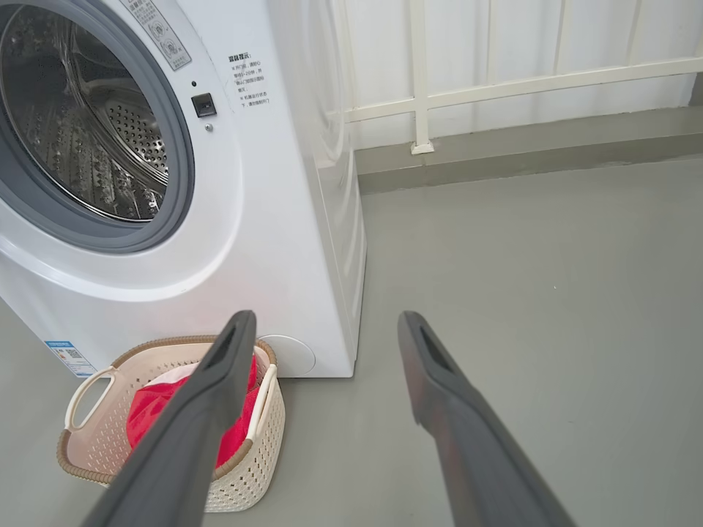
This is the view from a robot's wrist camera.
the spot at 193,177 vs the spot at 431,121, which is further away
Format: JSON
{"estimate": "spot at 431,121"}

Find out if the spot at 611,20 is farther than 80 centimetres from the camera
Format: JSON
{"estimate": true}

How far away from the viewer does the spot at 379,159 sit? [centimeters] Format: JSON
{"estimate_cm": 130.3}

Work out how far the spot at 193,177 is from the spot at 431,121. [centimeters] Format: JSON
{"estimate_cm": 114.1}

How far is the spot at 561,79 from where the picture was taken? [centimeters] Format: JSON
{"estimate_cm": 119.2}

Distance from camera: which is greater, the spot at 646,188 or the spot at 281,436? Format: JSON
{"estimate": "spot at 646,188"}

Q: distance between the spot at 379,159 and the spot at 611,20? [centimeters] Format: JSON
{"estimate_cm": 77.8}

